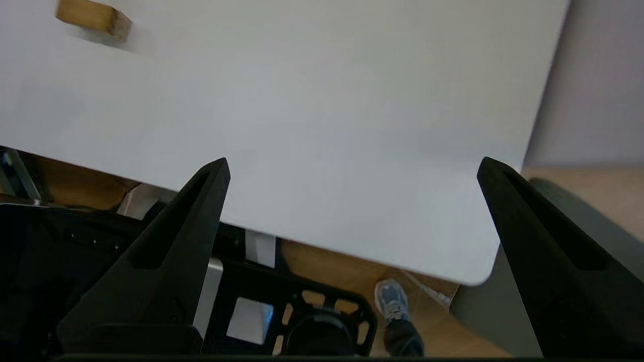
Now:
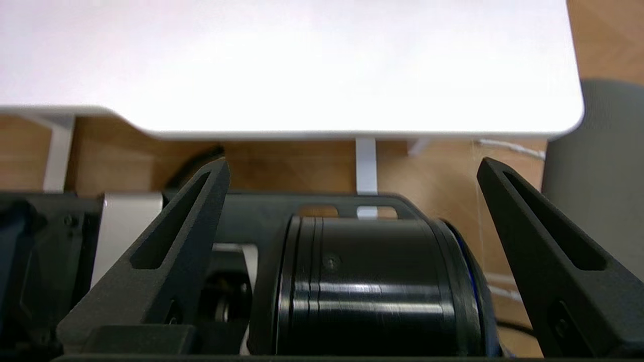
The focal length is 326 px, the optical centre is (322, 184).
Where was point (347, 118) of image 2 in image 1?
[340, 246]
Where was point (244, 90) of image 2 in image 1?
[279, 209]
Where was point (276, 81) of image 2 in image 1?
[301, 208]
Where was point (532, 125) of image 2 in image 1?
[450, 278]
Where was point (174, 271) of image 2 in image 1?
on the gripper
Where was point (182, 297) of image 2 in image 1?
on the gripper
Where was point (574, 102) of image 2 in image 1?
[482, 269]
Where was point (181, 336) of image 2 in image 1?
on the gripper
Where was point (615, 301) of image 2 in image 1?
on the gripper
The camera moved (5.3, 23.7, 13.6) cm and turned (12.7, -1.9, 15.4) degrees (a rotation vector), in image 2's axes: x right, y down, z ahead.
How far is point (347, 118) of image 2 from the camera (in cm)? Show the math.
Match in image 1: (340, 246)
Lens distortion: small
With the camera's turn undone = (340, 246) rotated by (-12.7, 1.9, -15.4) degrees = (380, 316)
Disparity in y = 316 - 118 = 198 px
Pixels from centre = 316 - 184 = 132 px
Depth = (focal length * move down - pixels from centre * move ahead) / disparity = (326 * 23.7 - 132 * 13.6) / 198 = (7726.2 - 1795.2) / 198 = 5931 / 198 = 30.0 cm
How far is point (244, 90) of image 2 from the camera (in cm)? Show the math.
Match in image 1: (279, 209)
Lens distortion: small
With the camera's turn undone = (279, 209) rotated by (-12.7, 1.9, -15.4) degrees = (307, 293)
Disparity in y = 293 - 90 = 203 px
Pixels from centre = 293 - 184 = 109 px
Depth = (focal length * move down - pixels from centre * move ahead) / disparity = (326 * 23.7 - 109 * 13.6) / 203 = (7726.2 - 1482.4) / 203 = 6243.8 / 203 = 30.8 cm
